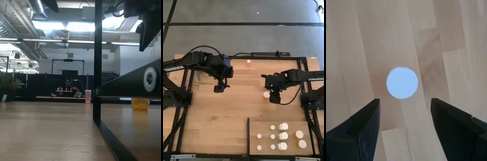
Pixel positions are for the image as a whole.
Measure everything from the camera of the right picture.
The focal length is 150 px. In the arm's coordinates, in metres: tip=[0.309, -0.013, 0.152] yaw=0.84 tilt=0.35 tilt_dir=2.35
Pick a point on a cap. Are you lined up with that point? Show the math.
Cap: at (402, 83)
Spot straight below the gripper: (399, 92)
Error right in the image ≈ 0.004 m
Error up in the image ≈ 0.013 m
Image right, in the arm's axes = (cos(yaw), sin(yaw)) = (cos(0.84), sin(0.84)) = (0.667, 0.745)
Image up, in the arm's axes = (-sin(yaw), cos(yaw)) = (-0.745, 0.667)
Move = error right × image right + error up × image up = 0.004 × (0.667, 0.745) + 0.013 × (-0.745, 0.667) = (-0.007, 0.012) m
Target = tip + move = (0.309, -0.013) + (-0.007, 0.012) = (0.302, -0.001) m
Length of the move = √((-0.007)² + 0.012²) = 0.014 m
Lined up (within 0.02 m)? 0.014 < 0.02, so yes
